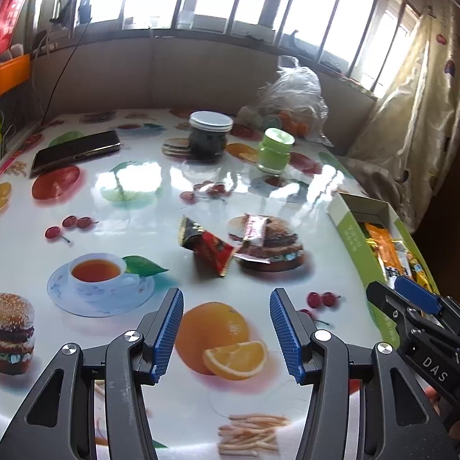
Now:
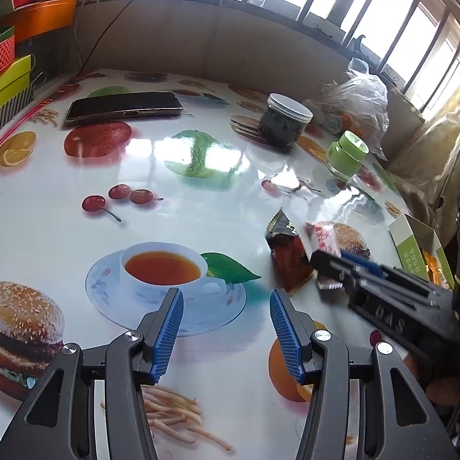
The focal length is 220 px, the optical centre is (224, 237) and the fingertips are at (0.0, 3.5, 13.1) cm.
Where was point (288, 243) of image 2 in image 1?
[200, 240]
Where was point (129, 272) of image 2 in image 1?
[74, 276]
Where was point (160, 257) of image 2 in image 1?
[94, 263]
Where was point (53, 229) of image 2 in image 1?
[26, 254]
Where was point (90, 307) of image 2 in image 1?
[50, 301]
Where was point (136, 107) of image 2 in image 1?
[83, 150]
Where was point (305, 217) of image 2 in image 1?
[223, 215]
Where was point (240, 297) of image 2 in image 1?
[149, 286]
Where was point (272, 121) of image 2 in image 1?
[198, 137]
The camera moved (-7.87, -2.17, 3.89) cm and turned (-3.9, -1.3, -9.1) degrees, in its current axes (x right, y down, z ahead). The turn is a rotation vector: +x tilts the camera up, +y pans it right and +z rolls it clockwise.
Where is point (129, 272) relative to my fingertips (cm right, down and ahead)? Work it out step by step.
In image 1: (74, 276)
Lens distortion: too large to triangulate
Estimated depth: about 13.8 cm
Right of the camera: about -6.4 cm
Down from the camera: about 2.4 cm
Offset = (right, down, depth) - fingertips = (-6.4, 2.4, 13.8) - (0.0, 3.5, 13.1) = (-6.4, -1.1, 0.7) cm
Between the fingers? no
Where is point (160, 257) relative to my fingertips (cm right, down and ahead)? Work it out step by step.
In image 1: (94, 263)
Lens distortion: too large to triangulate
Estimated depth: about 15.1 cm
Right of the camera = (x - centre x) * depth / focal length = (160 - 224) * 15.1 / 220 = -4.4 cm
Down from the camera = (y - centre y) * depth / focal length = (257 - 237) * 15.1 / 220 = 1.4 cm
Offset = (right, down, depth) - fingertips = (-4.4, 1.4, 15.1) - (0.0, 3.5, 13.1) = (-4.4, -2.1, 2.0) cm
Between the fingers? no
